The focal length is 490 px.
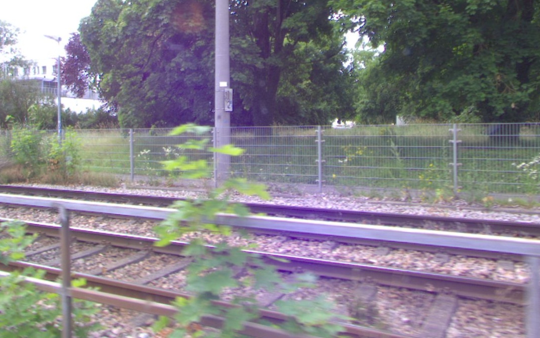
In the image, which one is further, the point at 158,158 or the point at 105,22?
the point at 158,158

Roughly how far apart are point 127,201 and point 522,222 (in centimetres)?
702

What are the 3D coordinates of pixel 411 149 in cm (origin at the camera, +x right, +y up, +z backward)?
(388, 54, -1408)

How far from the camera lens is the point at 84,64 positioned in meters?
28.4

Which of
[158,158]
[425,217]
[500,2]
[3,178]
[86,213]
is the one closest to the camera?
[425,217]

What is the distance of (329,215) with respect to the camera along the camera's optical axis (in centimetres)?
815

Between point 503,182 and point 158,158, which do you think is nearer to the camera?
point 503,182

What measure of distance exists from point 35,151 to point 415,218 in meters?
11.3

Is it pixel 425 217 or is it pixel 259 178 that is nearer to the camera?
pixel 425 217

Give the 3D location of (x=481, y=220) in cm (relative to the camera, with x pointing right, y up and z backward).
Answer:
(327, -75, -816)

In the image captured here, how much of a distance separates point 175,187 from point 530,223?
729cm

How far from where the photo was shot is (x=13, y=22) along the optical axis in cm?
7041

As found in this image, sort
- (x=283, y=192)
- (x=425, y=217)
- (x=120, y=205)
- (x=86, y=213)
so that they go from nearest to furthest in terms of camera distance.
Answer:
(x=425, y=217), (x=86, y=213), (x=120, y=205), (x=283, y=192)

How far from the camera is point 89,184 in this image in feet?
41.1

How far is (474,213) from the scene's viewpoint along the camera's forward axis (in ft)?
28.5

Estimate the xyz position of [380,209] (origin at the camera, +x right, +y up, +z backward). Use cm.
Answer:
(189, -67, -889)

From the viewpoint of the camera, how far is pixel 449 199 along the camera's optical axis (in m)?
9.46

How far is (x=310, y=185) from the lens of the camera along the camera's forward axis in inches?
497

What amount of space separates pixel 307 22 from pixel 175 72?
4401mm

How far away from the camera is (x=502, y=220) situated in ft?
26.8

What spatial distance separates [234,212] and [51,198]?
4.51m

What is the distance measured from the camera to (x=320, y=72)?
47.6m

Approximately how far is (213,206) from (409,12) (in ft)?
21.7
